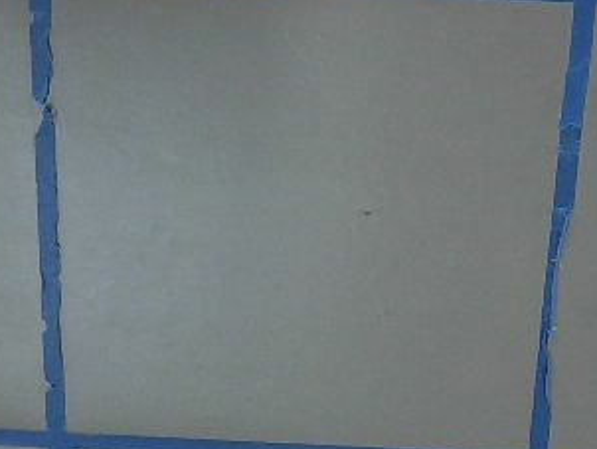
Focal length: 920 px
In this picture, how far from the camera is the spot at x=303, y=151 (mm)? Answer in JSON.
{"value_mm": 426}
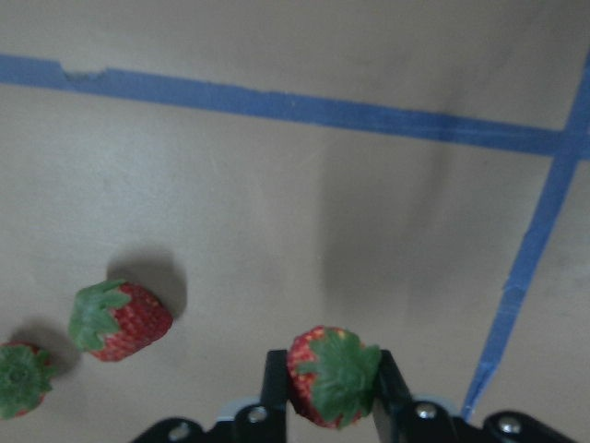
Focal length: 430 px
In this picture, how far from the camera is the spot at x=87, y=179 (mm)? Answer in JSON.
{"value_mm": 166}
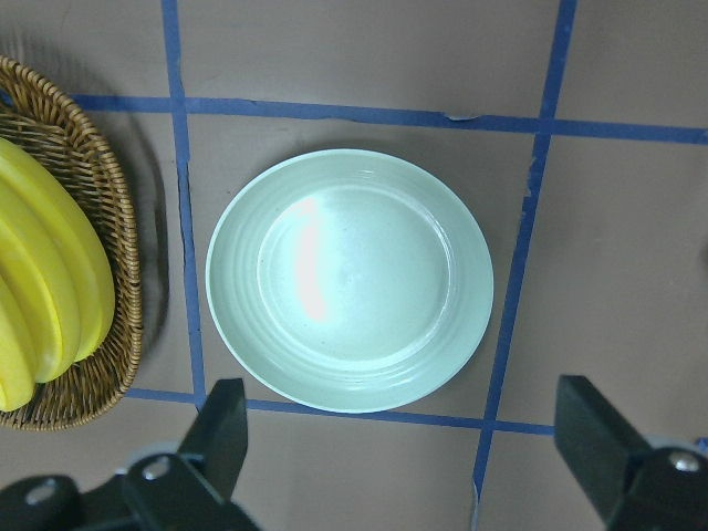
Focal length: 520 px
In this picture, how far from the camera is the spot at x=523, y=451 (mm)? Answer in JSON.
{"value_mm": 426}
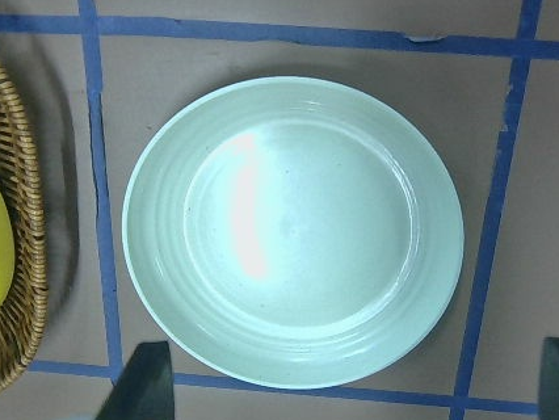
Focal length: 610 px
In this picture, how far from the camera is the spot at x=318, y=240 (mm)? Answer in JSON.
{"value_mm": 370}
